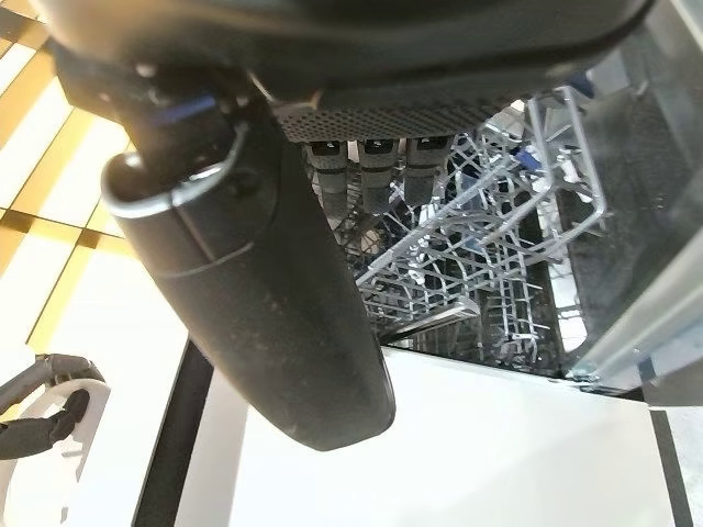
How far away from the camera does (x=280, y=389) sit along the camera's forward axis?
0.233ft

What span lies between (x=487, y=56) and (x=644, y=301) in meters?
0.314

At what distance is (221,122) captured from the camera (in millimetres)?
47

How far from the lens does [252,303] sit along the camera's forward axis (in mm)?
57

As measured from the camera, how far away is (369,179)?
0.543 feet

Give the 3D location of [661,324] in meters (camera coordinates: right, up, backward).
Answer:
(0.261, -0.041, -0.278)

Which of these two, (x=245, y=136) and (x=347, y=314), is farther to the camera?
(x=347, y=314)

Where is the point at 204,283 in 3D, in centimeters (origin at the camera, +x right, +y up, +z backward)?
(-2.4, -0.1, -5.4)

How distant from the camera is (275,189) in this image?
52 millimetres

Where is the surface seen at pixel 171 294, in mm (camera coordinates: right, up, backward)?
(-30, -3, -56)

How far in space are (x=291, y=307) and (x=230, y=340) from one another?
0.043 feet

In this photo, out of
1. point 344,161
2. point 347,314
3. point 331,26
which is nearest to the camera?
point 331,26

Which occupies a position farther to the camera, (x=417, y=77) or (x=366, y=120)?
(x=366, y=120)

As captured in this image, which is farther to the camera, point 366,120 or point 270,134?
point 366,120

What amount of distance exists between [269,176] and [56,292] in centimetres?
109.8

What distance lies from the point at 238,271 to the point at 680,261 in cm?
28.5

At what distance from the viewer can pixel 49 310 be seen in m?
0.836

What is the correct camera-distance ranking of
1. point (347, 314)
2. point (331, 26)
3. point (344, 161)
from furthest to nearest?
point (344, 161)
point (347, 314)
point (331, 26)

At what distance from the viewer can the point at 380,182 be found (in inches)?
6.56

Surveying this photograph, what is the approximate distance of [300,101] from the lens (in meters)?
0.052

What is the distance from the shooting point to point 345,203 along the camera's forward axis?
0.572 ft
